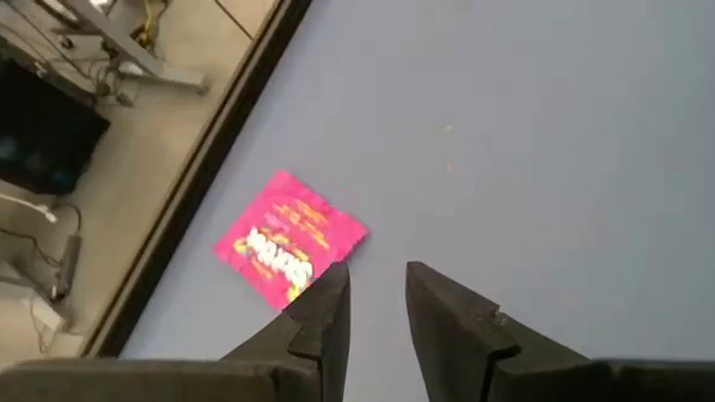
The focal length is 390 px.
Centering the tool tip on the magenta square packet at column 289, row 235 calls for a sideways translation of 45 millimetres to the left.
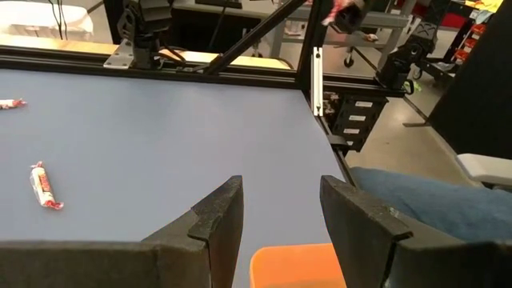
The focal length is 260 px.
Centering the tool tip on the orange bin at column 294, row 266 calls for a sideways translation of 25 millimetres to the right.
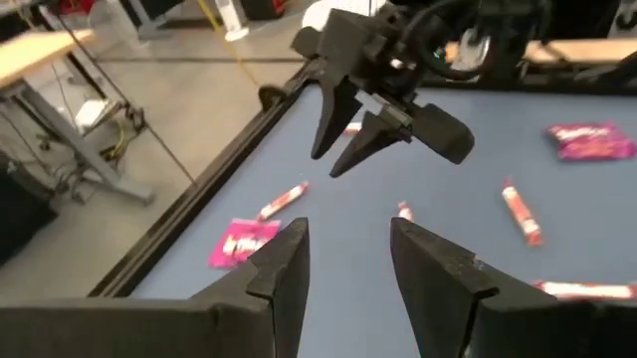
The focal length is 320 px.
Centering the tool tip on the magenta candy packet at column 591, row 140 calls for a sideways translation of 330 millimetres to the right.
